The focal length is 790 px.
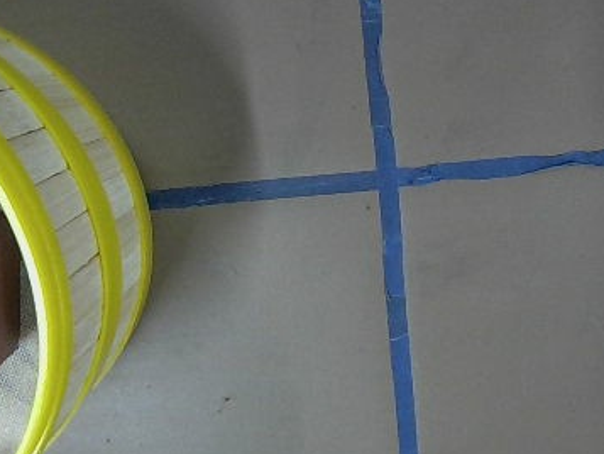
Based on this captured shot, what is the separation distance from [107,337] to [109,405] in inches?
3.77

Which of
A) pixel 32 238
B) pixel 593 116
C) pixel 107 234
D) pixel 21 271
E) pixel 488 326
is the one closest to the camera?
pixel 32 238

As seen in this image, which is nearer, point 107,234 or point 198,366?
point 107,234

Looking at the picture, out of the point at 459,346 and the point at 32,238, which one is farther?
the point at 459,346

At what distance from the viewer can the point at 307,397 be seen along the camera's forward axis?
419 millimetres

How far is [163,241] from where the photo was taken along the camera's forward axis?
404mm

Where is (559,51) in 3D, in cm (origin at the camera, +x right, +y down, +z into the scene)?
(12.4, -8.5, 37.0)

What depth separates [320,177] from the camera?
0.391 metres

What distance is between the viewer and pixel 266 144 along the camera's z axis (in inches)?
15.35

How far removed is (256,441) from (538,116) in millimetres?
225

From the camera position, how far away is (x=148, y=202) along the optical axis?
0.400 m

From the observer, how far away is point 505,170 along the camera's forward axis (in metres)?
0.384

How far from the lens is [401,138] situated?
1.261 ft

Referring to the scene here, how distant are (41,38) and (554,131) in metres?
0.250

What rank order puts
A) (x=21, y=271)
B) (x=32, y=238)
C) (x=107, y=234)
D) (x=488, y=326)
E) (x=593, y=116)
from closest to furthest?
1. (x=32, y=238)
2. (x=21, y=271)
3. (x=107, y=234)
4. (x=593, y=116)
5. (x=488, y=326)

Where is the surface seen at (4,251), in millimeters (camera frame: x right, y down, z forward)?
(-109, 9, 304)

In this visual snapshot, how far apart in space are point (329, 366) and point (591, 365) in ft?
0.456

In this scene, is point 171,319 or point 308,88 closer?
point 308,88

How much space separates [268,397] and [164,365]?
5.6 centimetres

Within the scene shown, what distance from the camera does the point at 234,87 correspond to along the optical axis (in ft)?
1.261

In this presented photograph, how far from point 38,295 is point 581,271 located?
0.259 metres

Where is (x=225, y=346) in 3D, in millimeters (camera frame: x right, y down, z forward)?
(-39, 62, 415)

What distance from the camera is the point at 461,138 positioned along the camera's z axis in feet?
1.255
